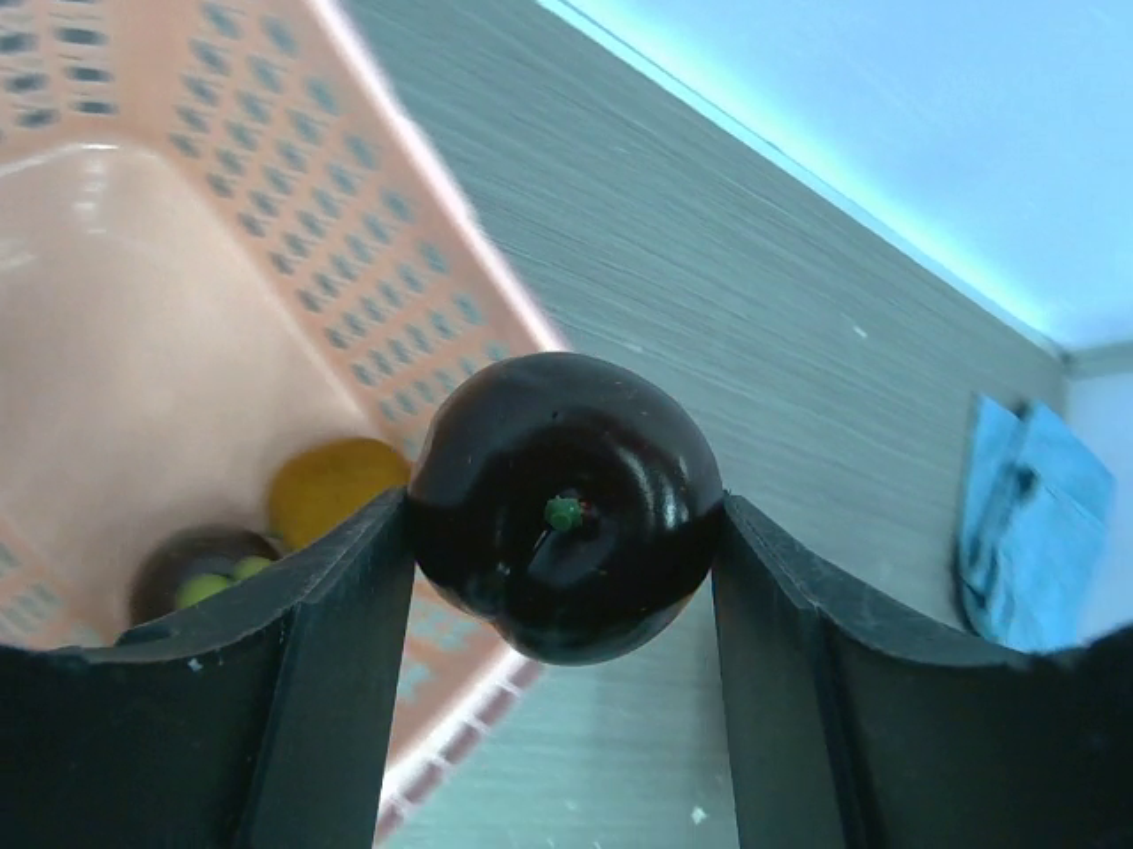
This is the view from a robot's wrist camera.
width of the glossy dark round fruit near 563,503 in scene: 5.8 centimeters.
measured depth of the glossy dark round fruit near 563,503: 12.2 centimeters.
